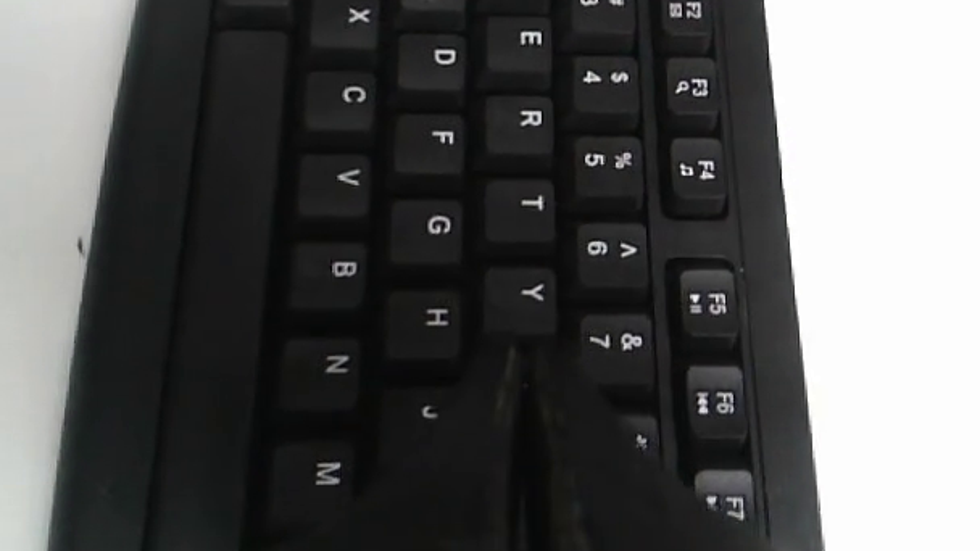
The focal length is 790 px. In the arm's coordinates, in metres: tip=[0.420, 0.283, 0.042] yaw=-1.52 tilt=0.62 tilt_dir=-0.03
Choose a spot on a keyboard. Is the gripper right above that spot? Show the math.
Keyboard: at (442, 108)
Going straight down, the gripper lands at: (509, 440)
Error right in the picture ~ -0.015 m
Error up in the picture ~ 0.070 m
Picture right, in the arm's axes = (cos(yaw), sin(yaw)) = (cos(-1.52), sin(-1.52)) = (0.051, -0.999)
Picture up, in the arm's axes = (-sin(yaw), cos(yaw)) = (0.999, 0.051)
Move = error right * picture right + error up * picture up = -0.015 * (0.051, -0.999) + 0.070 * (0.999, 0.051) = (0.069, 0.019) m
New position = tip + move = (0.420, 0.283) + (0.069, 0.019) = (0.489, 0.302) m
Length of the move = sqrt(0.069**2 + 0.019**2) = 0.072 m
Lined up (within 0.02 m)? 0.072 >= 0.02, so no
